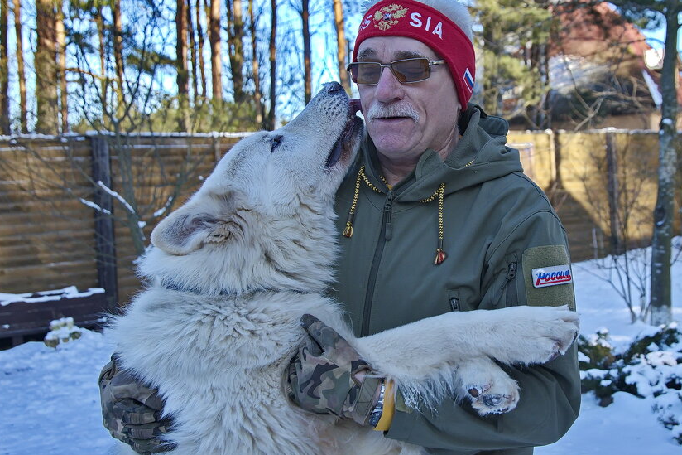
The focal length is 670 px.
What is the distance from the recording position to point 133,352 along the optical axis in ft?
7.05

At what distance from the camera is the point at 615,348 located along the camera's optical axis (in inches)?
297

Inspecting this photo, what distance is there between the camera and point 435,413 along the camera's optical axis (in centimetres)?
174

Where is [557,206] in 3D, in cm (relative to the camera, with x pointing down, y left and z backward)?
(-46, -492, -1534)

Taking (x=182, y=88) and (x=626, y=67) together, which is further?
(x=626, y=67)

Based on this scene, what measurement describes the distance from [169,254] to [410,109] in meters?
0.95

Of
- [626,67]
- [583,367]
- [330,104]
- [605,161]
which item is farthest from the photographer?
[626,67]

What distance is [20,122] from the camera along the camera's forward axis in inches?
433

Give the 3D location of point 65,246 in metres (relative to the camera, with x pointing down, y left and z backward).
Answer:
(0.30, 4.31, -10.51)

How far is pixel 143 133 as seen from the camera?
10.7 m

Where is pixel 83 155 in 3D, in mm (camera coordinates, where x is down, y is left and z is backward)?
(-1114, 4014, -10537)

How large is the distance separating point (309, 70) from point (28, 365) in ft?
37.7

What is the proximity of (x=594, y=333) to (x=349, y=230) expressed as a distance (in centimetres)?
708

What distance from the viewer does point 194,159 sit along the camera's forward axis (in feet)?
37.3

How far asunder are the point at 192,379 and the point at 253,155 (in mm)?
1071

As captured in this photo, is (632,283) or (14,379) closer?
(14,379)

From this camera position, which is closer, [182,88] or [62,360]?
[62,360]

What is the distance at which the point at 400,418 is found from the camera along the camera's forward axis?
174 cm

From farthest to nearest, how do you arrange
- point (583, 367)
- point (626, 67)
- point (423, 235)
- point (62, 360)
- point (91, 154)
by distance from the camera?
point (626, 67)
point (91, 154)
point (62, 360)
point (583, 367)
point (423, 235)

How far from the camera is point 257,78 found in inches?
577

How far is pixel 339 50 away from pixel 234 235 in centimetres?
1381

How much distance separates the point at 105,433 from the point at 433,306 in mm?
4980

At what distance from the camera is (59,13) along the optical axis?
28.0 feet
